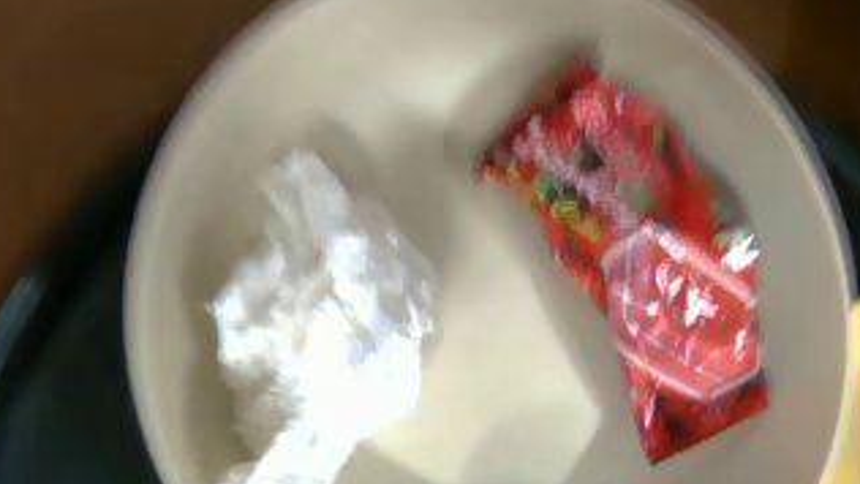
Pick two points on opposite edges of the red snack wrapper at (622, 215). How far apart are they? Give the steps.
Real size ~ 12.0 cm
Opposite edges: (547, 88), (742, 418)
Size in pixels = sqrt((742 - 547)**2 + (418 - 88)**2) = 383 px
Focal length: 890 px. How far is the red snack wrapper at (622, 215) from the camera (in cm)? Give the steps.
Depth = focal length * real size / size in pixels = 890 * 12.0 / 383 = 27.9 cm
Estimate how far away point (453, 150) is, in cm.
29.0
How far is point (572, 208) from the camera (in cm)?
27.1
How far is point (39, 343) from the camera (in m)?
0.260
